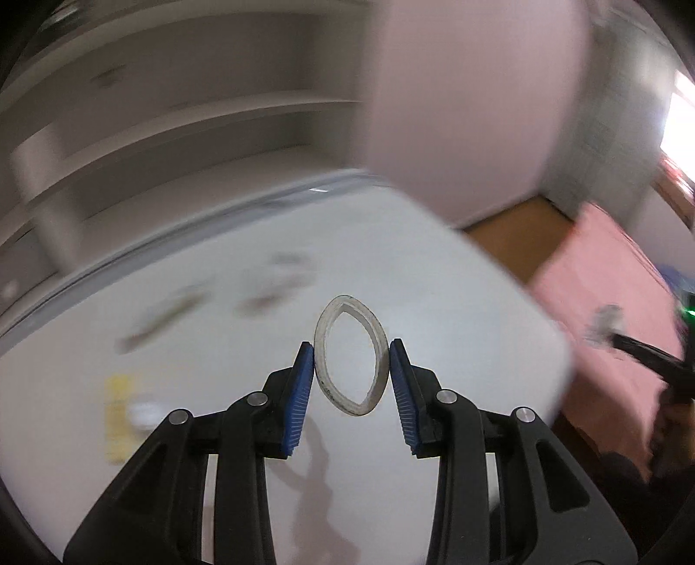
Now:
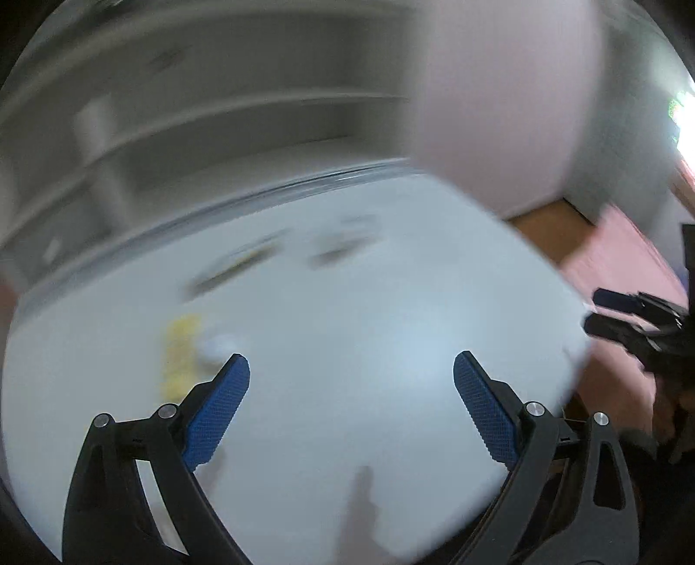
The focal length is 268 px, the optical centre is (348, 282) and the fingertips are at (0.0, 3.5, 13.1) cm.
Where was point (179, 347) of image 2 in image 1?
[116, 410]
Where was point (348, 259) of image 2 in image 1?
[282, 306]
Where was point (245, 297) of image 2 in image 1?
[174, 356]
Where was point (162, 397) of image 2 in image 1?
[106, 463]
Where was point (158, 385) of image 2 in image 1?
[101, 451]
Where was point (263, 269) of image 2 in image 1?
[193, 320]
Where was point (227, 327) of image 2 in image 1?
[159, 390]
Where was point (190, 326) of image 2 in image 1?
[123, 387]
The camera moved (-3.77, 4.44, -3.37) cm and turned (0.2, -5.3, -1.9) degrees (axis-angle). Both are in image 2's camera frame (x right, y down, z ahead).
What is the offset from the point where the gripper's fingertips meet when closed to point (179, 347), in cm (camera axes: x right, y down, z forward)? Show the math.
Same point in image 1: (116, 410)
Lens distortion: too large to triangulate
Depth ≈ 19.0 cm
Right of the camera ≈ -14.4 cm
Down from the camera ≈ 5.5 cm
From the fingertips = (right, down, depth) - fingertips = (-14.4, 5.5, 19.0) - (0.0, 3.5, 13.1) = (-14.4, 2.0, 5.9) cm
Between the fingers? no
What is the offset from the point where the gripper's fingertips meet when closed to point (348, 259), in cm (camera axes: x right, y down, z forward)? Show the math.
Same point in image 1: (282, 306)
Lens distortion: small
Without the rotation = (282, 306) rotated by (-0.2, 5.3, 1.9) degrees = (307, 305)
Shift in y = 305 - 259 = 46 px
Pixels from centre = 305 - 282 = 23 px
Depth = (focal length * move down - pixels from centre * move ahead) / shift = (268 * 4.44 - 23 * (-3.37)) / 46 = (1189.92 - (-77.51)) / 46 = 1267.43 / 46 = 27.6 cm
Right of the camera = (x - centre x) * depth / focal length = (348 - 348) * 27.6 / 268 = 0.0 cm
Down from the camera = (y - centre y) * depth / focal length = (259 - 282) * 27.6 / 268 = -2.4 cm
From the fingertips = (right, down, depth) - fingertips = (0.0, -2.4, 27.6) - (0.0, 3.5, 13.1) = (0.0, -5.9, 14.5) cm
Between the fingers? no
